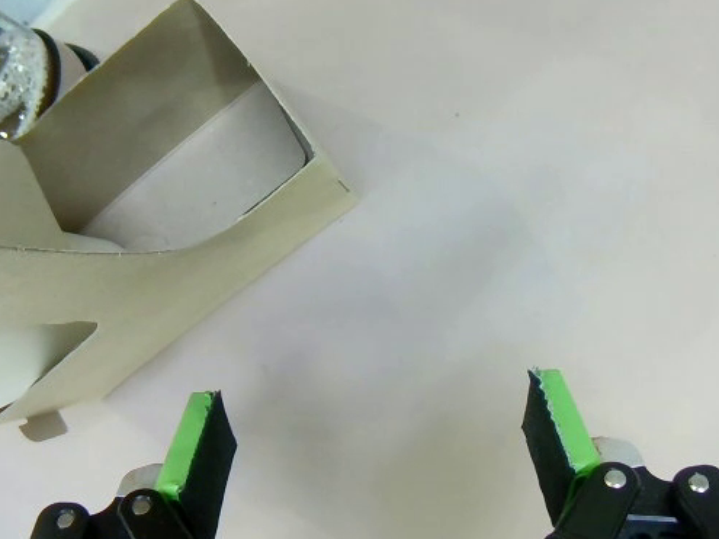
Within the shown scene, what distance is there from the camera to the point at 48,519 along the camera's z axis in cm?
8.6

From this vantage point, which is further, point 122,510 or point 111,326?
point 111,326

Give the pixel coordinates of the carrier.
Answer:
(150,241)

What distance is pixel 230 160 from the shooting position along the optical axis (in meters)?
0.259

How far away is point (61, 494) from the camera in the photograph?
0.876 feet

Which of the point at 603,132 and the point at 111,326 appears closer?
the point at 111,326

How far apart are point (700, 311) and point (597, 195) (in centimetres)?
7.7

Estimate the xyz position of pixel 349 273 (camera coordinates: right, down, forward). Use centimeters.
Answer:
(-0.5, 0.2, 24.6)

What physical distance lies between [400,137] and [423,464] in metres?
0.155

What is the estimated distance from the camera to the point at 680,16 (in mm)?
224

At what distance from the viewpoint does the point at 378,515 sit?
0.777 ft

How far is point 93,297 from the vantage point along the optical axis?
0.164 meters

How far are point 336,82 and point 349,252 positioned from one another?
86mm

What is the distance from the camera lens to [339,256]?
247 millimetres

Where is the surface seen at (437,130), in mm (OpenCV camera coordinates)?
(37, -66, 243)

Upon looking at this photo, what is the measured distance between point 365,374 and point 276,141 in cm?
12.1

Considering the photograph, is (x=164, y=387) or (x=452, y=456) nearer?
(x=452, y=456)

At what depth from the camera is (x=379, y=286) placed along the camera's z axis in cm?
24.3
